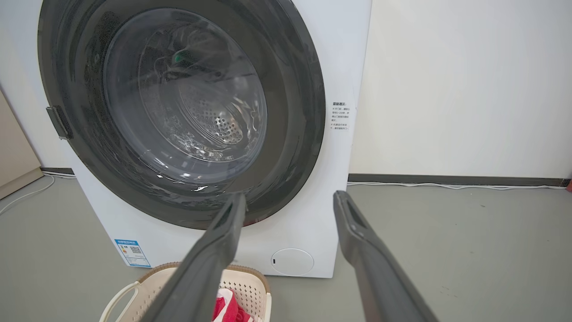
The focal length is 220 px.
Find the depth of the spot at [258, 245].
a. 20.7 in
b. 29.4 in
a
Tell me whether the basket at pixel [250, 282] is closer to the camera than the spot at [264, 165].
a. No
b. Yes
a
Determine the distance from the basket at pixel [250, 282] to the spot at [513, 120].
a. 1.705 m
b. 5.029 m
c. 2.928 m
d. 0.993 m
d
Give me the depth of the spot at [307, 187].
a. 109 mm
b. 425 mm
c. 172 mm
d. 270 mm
b
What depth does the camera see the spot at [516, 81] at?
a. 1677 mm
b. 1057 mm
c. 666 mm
c
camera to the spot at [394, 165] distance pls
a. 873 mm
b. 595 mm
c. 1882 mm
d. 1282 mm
a
